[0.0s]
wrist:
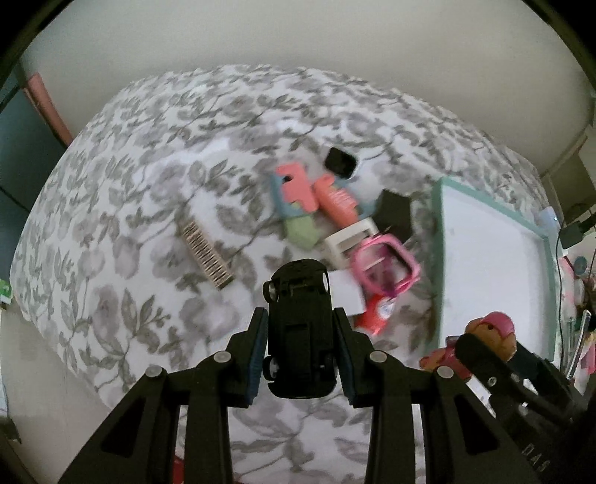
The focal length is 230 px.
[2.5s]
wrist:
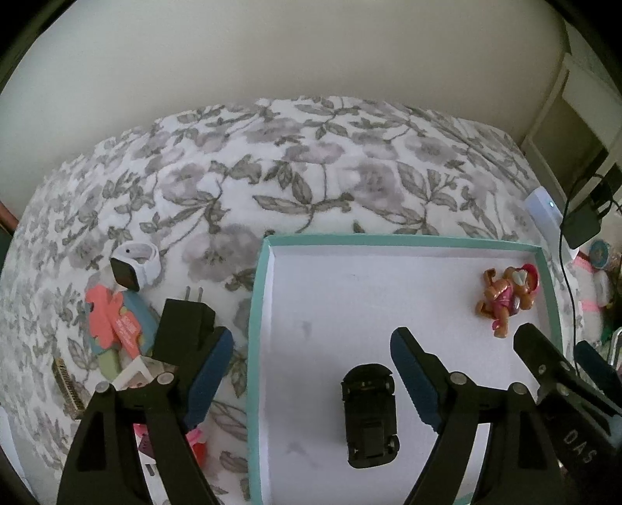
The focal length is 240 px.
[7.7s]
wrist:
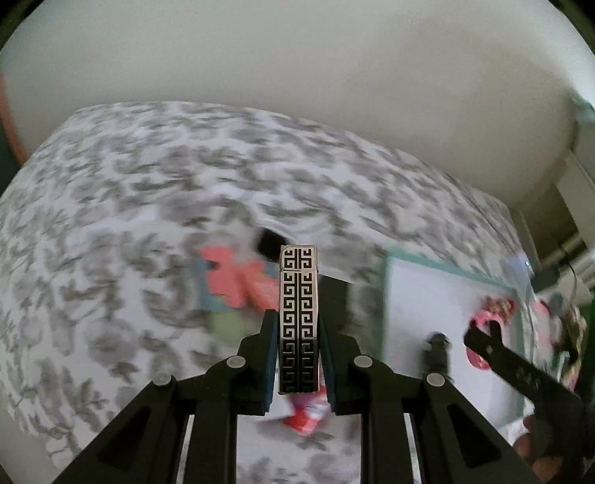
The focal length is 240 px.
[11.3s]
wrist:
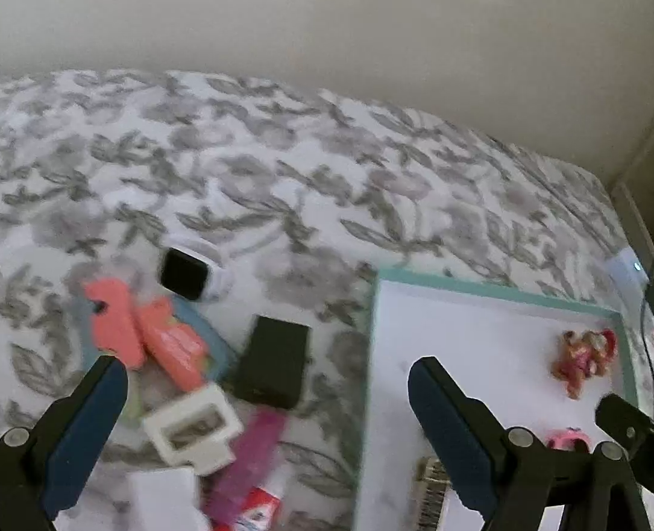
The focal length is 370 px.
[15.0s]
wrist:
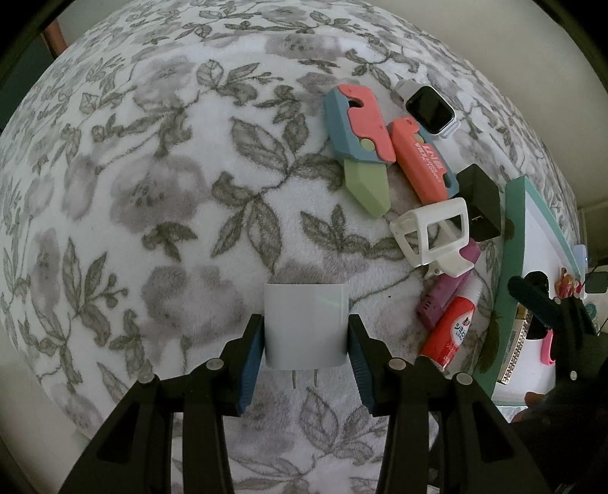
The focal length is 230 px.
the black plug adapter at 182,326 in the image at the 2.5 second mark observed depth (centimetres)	15
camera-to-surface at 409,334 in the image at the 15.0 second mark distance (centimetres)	14
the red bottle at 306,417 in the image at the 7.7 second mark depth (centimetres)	17
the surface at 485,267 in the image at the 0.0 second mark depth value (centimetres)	23
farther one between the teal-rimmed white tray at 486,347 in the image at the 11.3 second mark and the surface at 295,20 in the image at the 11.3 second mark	surface at 295,20 in the image at the 11.3 second mark
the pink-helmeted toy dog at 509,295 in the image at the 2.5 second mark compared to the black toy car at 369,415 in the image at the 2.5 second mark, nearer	black toy car
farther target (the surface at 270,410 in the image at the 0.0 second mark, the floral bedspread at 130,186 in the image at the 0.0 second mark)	floral bedspread at 130,186 in the image at the 0.0 second mark
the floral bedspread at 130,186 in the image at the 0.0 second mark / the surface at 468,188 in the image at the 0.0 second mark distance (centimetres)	49
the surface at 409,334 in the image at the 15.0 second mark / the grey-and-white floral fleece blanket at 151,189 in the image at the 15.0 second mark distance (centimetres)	20
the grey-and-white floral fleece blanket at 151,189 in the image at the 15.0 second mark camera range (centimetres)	12
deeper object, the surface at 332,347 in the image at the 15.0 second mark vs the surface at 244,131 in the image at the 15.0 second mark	surface at 244,131 in the image at the 15.0 second mark
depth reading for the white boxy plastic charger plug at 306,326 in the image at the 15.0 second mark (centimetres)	11
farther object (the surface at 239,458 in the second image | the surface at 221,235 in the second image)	surface at 221,235 in the second image
